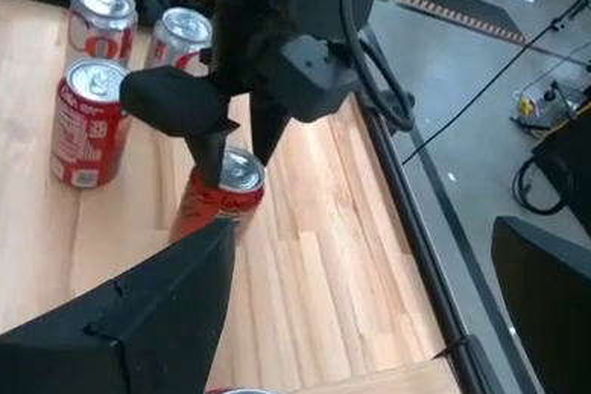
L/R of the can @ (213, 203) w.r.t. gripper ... Left.
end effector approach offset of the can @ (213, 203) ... 26.0 cm.
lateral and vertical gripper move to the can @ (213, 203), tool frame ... Left by 9.9 cm; down by 12.2 cm.
